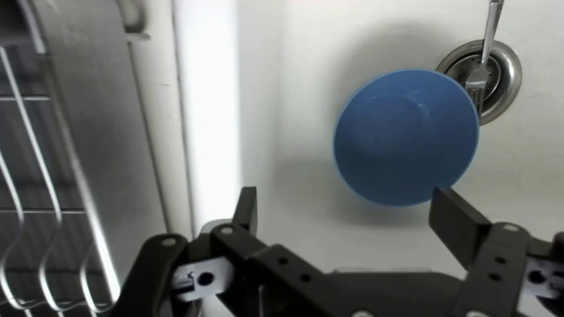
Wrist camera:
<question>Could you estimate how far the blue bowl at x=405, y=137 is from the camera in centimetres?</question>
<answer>approx. 44.0 centimeters</answer>
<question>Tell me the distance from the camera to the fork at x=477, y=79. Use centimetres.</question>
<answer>approx. 41.3 centimeters</answer>
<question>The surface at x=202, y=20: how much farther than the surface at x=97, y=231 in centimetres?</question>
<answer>approx. 6.0 centimeters</answer>
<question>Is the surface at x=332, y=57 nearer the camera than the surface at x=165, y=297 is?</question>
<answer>no</answer>
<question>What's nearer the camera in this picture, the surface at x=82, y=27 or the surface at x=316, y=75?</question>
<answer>the surface at x=82, y=27</answer>
